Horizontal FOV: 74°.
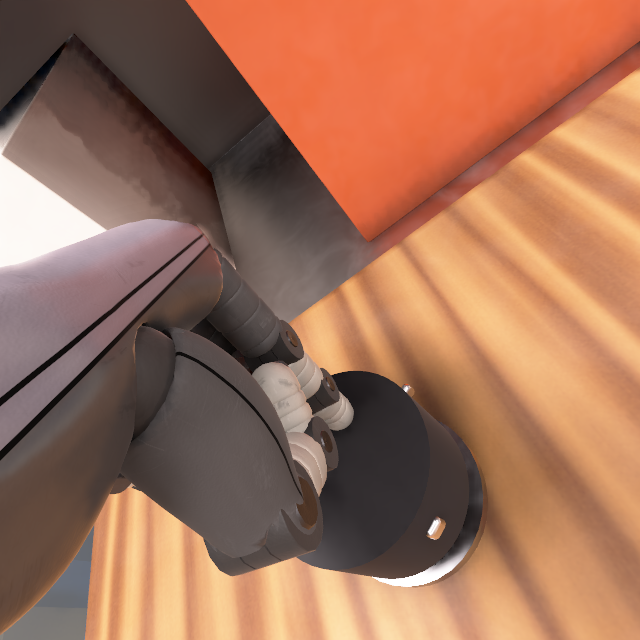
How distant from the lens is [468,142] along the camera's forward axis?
44.6 cm

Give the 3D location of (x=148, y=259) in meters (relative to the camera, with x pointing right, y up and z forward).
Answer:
(-0.036, 0.013, 0.088)

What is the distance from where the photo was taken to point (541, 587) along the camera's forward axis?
16.8cm

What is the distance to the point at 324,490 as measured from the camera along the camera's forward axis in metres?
0.165

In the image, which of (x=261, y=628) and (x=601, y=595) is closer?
(x=601, y=595)

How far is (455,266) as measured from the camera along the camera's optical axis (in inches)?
10.58

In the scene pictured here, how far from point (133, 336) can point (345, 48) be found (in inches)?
14.44

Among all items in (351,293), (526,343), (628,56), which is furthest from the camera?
(628,56)

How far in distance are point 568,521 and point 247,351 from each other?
0.149 meters

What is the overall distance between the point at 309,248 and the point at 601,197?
363mm

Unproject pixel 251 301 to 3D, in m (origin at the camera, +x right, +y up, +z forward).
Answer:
(-0.022, 0.006, 0.134)

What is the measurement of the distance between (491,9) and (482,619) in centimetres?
44.2

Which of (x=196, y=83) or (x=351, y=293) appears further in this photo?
(x=196, y=83)

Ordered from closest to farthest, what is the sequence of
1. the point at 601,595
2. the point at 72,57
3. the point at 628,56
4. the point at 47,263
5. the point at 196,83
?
the point at 47,263
the point at 601,595
the point at 628,56
the point at 72,57
the point at 196,83

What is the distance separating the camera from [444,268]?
0.895 ft

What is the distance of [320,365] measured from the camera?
0.950ft

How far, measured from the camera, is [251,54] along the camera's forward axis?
13.25 inches

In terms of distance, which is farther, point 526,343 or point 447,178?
point 447,178

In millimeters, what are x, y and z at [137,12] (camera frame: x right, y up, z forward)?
(-295, 497, 686)

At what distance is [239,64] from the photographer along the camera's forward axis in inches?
13.34

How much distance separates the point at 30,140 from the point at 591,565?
0.484m

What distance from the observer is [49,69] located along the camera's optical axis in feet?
1.684

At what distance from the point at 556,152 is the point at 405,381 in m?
0.175
